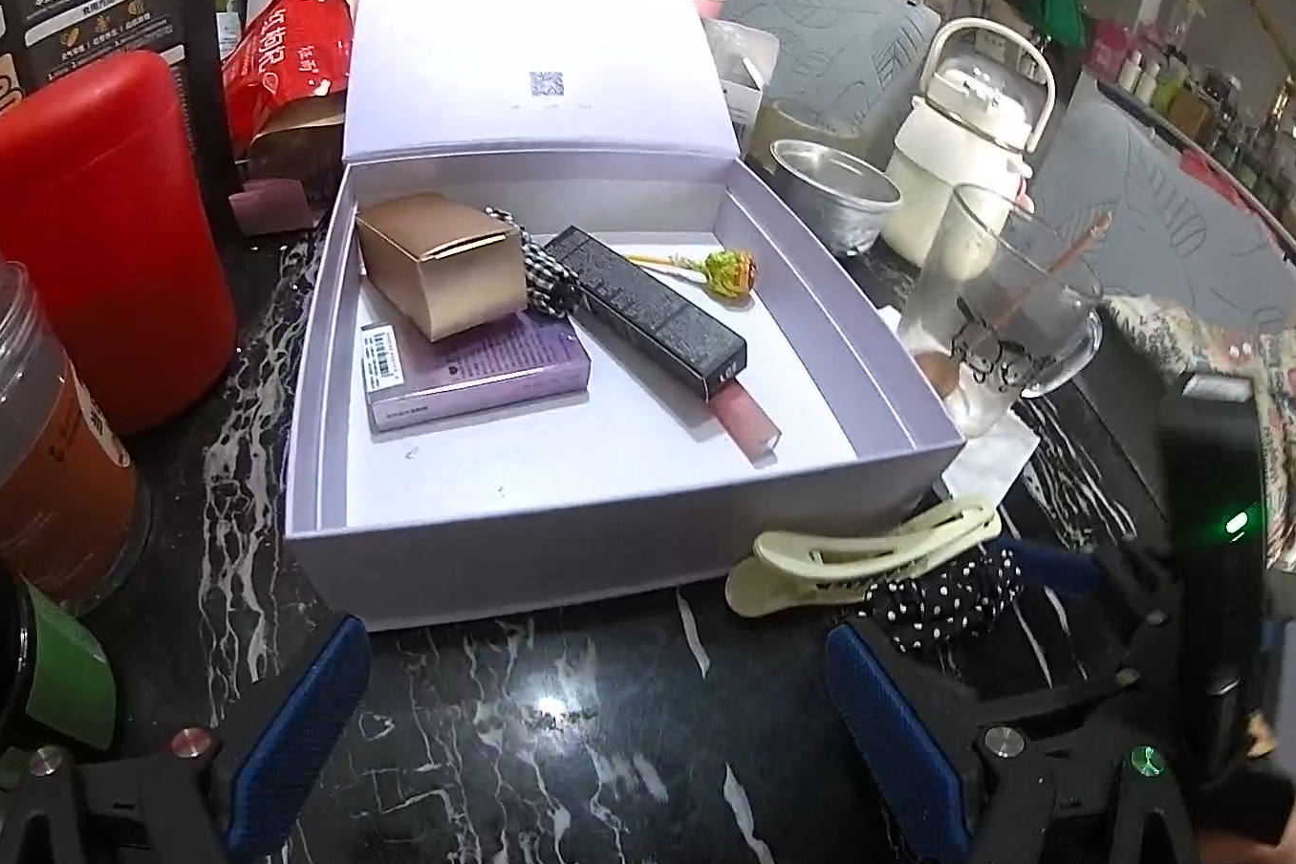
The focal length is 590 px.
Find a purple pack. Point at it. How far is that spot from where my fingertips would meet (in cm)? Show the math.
Where the fingertips would meet: pixel (590, 604), depth ≈ 13.1 cm
Purple pack: pixel (479, 373), depth ≈ 22.5 cm
Forward = object depth - fingertip depth = 22.5 - 13.1 = 9.4 cm
Right of the fingertips ≈ -4.4 cm
Down from the fingertips ≈ -6.5 cm
Distance = √(forward² + right² + down²) = √(9.4² + (-4.4)² + (-6.5)²) = 12.2 cm
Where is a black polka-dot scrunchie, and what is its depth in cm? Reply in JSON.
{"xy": [947, 597], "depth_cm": 17.6}
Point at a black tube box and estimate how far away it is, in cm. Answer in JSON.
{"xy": [642, 306], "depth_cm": 24.6}
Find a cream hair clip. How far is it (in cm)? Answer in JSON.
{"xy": [862, 554], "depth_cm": 19.2}
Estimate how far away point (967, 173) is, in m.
0.295
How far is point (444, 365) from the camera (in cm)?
22.6
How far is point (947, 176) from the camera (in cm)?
30.4
